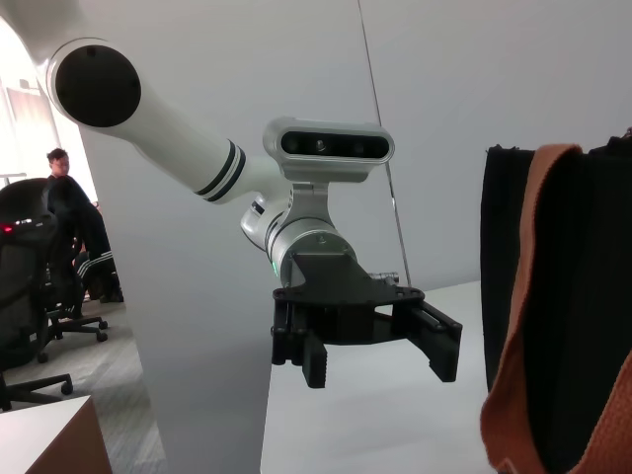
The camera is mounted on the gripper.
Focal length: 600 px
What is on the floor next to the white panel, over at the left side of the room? Black office chairs on wheeled bases are on the floor to the left of the white panel.
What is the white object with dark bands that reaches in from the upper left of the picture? It is a robot arm.
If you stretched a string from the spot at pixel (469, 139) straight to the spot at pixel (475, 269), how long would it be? ~18.3cm
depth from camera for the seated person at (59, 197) ~334.3cm
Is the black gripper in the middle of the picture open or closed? The gripper is open, with a gap between its fingers.
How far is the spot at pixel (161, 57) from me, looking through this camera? ~79.7cm
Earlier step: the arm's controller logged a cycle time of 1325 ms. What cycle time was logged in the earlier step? 1325 ms
